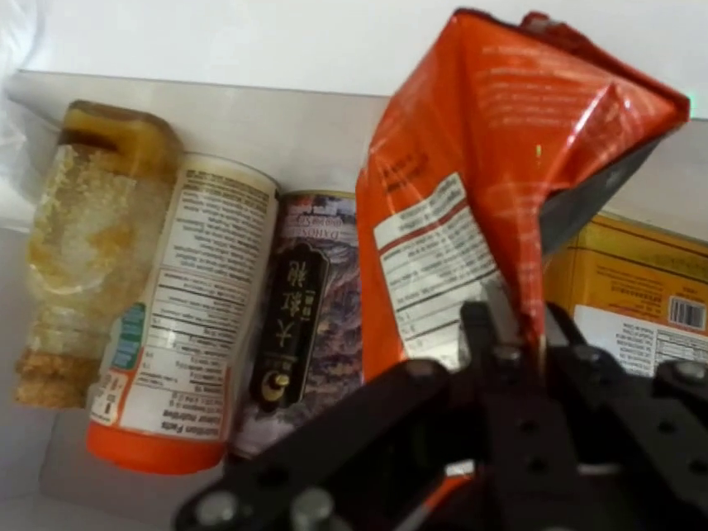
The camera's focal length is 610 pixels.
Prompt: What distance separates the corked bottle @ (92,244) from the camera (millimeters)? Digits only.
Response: 250

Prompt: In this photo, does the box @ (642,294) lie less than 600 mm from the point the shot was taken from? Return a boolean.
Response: true

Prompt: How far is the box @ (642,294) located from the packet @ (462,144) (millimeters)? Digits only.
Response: 138

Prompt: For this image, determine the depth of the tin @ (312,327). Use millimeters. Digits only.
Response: 310

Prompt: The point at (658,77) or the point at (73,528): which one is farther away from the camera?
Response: point at (73,528)

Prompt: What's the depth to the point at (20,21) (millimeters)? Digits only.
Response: 238

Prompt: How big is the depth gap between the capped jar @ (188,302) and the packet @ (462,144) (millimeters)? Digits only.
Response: 128

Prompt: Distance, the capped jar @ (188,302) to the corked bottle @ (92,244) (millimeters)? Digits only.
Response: 50

